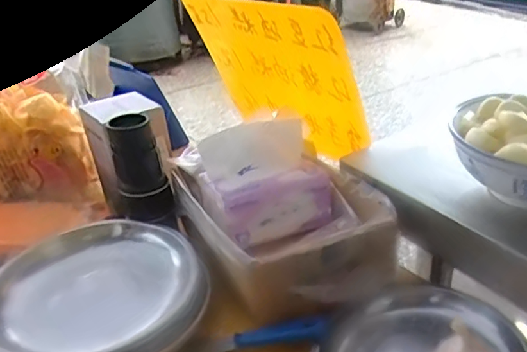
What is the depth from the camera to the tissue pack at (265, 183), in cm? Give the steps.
Edges: (204, 206), (325, 172)
Real size parallel to the image plane ≈ 13.0 cm
Apparent size = sqrt((325 - 204)^2 + (206 - 172)^2) = 126 px
Focal length ≈ 510 px
Depth = focal length * real size / apparent size = 510 * 13.0 / 126 = 52.6 cm
